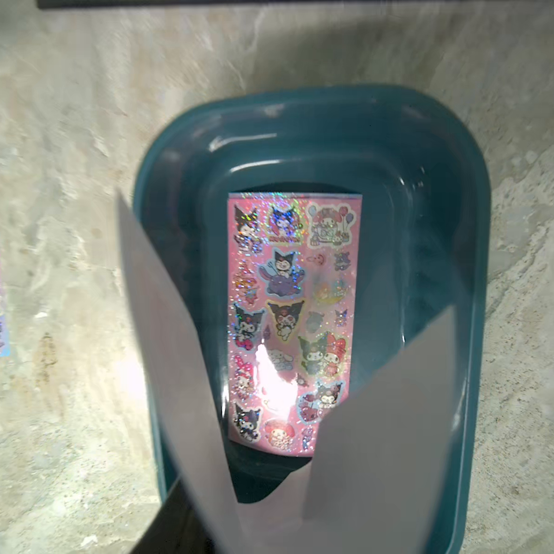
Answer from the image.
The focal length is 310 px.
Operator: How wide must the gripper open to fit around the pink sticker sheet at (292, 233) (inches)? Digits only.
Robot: 3.4
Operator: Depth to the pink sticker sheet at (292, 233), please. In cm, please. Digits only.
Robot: 20.4
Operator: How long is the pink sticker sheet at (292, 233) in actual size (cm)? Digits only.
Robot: 17.6
